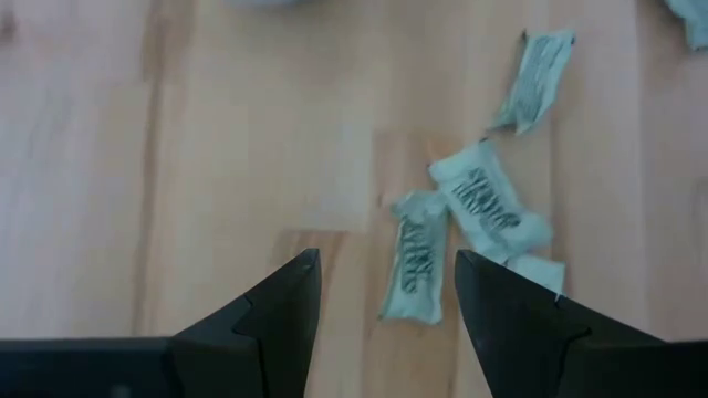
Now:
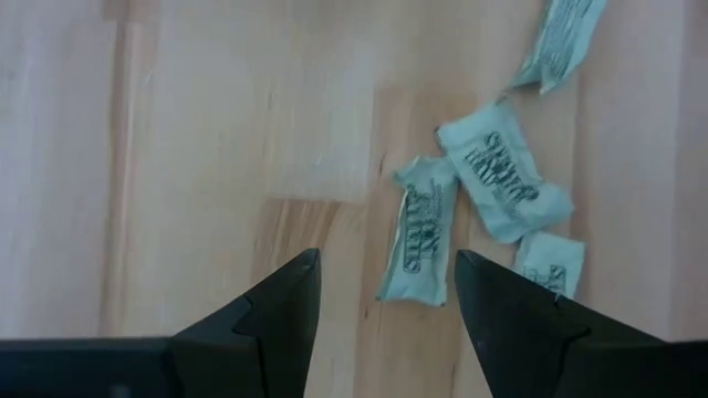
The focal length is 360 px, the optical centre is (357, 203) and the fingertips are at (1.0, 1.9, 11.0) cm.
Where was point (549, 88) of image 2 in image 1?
[523, 130]
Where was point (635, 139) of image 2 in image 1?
[605, 173]
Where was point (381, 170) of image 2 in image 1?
[380, 204]
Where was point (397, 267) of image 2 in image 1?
[396, 289]
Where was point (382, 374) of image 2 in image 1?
[384, 388]
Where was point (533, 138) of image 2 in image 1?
[514, 172]
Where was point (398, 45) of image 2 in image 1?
[392, 95]
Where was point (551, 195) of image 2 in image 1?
[532, 222]
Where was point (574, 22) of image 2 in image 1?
[542, 73]
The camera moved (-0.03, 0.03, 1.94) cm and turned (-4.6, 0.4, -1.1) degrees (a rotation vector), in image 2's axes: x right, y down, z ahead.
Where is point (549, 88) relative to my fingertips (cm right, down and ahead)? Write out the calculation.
Same point in image 1: (523, 130)
Lens distortion: small
Corrected for the turn = (523, 130) rotated by (4.6, -0.4, 1.1) degrees = (525, 103)
Disparity in x = 525 - 549 = -24 px
Pixels from centre = 525 - 357 = 168 px
Depth = (focal length × move right - pixels from centre × move ahead) / disparity = (360 × (-0.03) - 168 × 1.94) / (-24) = (-10.8 - 325.92) / (-24) = -336.72 / (-24) = 14.0 cm
Right of the camera = (x - centre x) × depth / focal length = (549 - 357) × 14.0 / 360 = 7.5 cm
Down from the camera = (y - centre y) × depth / focal length = (88 - 203) × 14.0 / 360 = -4.5 cm
From the fingertips = (right, down, depth) - fingertips = (7.5, -4.5, 14.0) - (1.0, 1.9, 11.0) = (6.5, -6.4, 3.0) cm
If I closed now, would that point be between the fingertips? no
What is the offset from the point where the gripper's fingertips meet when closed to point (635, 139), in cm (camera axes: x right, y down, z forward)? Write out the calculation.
Same point in image 1: (605, 173)
Lens distortion: small
Corrected for the turn = (605, 173) rotated by (4.6, -0.4, 1.1) degrees = (604, 149)
Disparity in x = 604 - 635 = -31 px
Pixels from centre = 604 - 357 = 247 px
Depth = (focal length × move right - pixels from centre × move ahead) / disparity = (360 × (-0.03) - 247 × 1.94) / (-31) = (-10.8 - 479.18) / (-31) = -489.98 / (-31) = 15.8 cm
Right of the camera ≈ 12.4 cm
Down from the camera ≈ -2.8 cm
From the fingertips = (right, down, depth) - fingertips = (12.4, -2.8, 15.8) - (1.0, 1.9, 11.0) = (11.4, -4.7, 4.8) cm
If I closed now, would that point be between the fingertips? no
